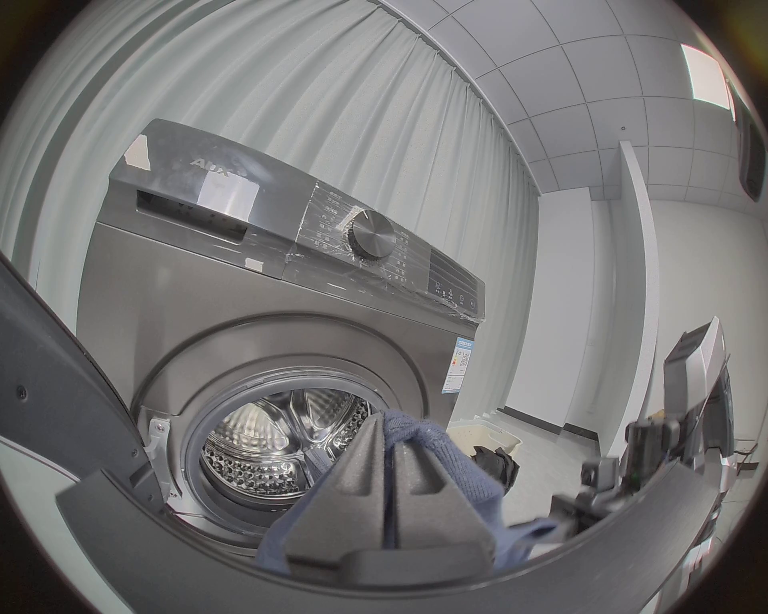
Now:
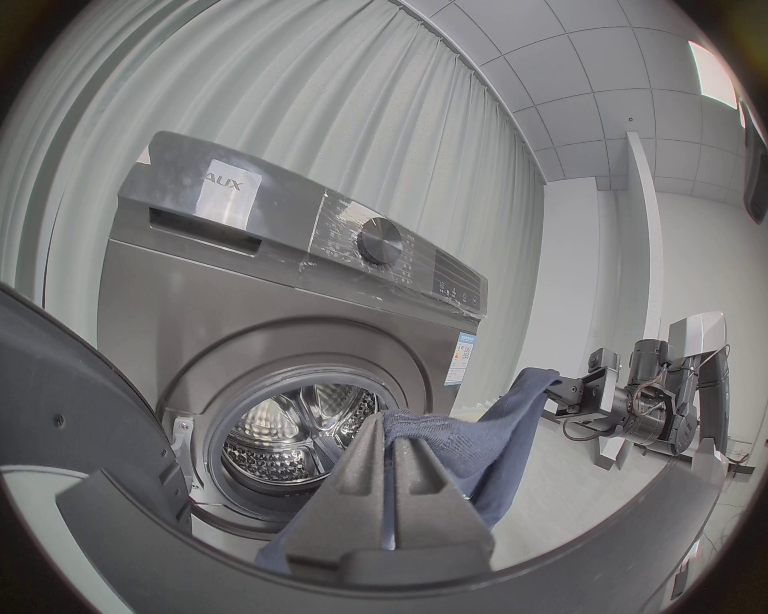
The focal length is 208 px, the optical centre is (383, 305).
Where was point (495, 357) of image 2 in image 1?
[492, 368]
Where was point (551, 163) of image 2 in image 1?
[545, 174]
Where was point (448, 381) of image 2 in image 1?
[445, 389]
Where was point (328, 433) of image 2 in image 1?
[320, 446]
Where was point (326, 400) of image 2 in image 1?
[318, 410]
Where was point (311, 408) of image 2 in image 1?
[302, 418]
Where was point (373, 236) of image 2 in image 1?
[364, 229]
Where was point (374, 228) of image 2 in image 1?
[366, 221]
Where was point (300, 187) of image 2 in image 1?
[290, 177]
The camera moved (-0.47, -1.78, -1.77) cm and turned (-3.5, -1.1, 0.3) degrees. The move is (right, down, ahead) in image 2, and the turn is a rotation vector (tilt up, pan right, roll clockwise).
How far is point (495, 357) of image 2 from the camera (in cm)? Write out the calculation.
In image 1: (492, 368)
Lens distortion: too large to triangulate
Depth ≈ 176.5 cm
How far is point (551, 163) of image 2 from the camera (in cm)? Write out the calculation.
In image 1: (545, 174)
Lens distortion: too large to triangulate
Depth ≈ 188.4 cm
